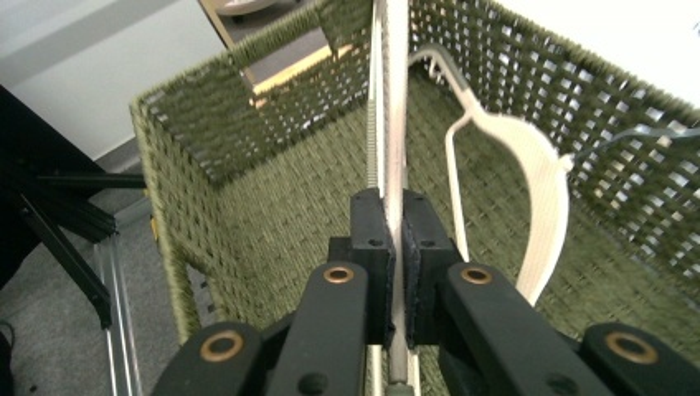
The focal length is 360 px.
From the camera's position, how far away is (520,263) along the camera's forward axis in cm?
25.6

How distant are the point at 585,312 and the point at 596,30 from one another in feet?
0.958

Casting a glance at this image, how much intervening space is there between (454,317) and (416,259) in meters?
0.016

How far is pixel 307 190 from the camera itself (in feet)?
1.099

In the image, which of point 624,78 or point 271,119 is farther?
point 271,119

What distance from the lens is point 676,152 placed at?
0.178 meters

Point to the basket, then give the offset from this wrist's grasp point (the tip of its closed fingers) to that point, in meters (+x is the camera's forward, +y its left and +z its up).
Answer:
[250,149], offset (0.240, 0.109, 0.056)

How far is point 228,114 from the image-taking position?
31.8 cm

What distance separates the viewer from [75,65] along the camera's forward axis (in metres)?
1.109

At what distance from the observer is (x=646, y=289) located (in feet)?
0.750

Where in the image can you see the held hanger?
(397,99)

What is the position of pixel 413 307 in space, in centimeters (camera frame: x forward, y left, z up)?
(8.3, -1.5, -2.5)

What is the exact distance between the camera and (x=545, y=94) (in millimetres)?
235

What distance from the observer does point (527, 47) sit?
227 millimetres

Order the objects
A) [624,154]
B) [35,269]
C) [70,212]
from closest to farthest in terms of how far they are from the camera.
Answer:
[624,154]
[70,212]
[35,269]

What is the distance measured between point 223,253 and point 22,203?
994 millimetres

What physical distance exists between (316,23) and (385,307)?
0.281 meters

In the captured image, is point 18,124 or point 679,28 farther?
point 18,124

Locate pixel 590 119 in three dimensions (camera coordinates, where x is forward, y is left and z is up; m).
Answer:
(0.213, -0.144, 0.047)
